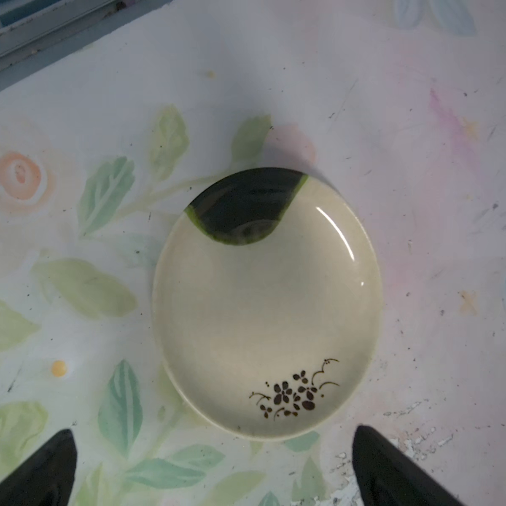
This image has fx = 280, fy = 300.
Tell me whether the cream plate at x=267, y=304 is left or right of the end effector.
right
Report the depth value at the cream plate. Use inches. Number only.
7.2
